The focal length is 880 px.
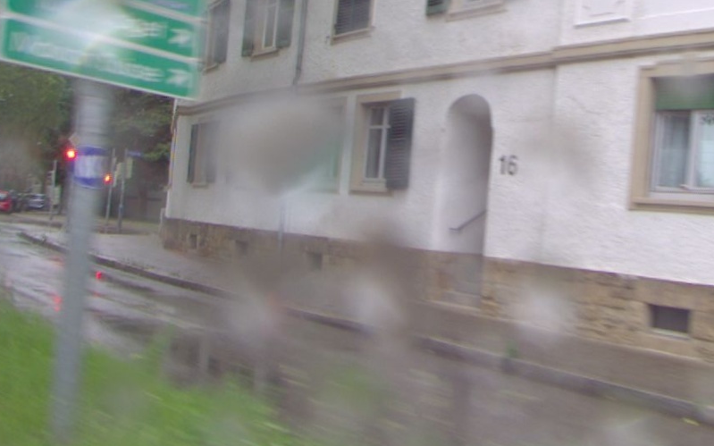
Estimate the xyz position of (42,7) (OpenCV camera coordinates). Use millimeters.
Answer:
(-1408, -940, 4260)

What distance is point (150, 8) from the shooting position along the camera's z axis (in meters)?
4.59

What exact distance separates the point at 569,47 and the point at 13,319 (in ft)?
26.5

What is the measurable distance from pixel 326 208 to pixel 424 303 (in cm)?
404

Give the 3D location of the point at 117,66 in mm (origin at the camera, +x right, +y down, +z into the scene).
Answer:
(-1135, -726, 4471)

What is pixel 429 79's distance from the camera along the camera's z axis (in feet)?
49.9

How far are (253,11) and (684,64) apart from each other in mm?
12832

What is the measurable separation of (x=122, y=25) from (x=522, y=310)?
30.6ft

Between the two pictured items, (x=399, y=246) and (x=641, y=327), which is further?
(x=399, y=246)

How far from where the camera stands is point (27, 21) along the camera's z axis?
4240 mm

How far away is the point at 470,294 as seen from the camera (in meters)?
14.3

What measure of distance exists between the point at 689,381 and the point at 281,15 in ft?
45.8

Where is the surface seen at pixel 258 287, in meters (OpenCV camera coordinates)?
(-1.63, 1.07, 15.48)

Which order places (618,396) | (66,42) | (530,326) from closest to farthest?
(66,42)
(618,396)
(530,326)

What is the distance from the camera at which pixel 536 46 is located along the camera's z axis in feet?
42.9

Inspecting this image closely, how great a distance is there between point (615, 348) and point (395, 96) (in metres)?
7.15

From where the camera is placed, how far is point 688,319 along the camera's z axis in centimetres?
1051

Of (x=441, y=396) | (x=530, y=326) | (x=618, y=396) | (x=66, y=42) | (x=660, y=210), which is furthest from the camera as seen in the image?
(x=441, y=396)

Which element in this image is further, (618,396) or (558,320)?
(558,320)

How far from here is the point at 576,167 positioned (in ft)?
39.5

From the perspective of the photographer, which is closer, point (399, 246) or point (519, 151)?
point (519, 151)

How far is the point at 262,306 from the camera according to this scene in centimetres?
1394

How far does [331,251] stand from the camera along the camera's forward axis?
17357 millimetres
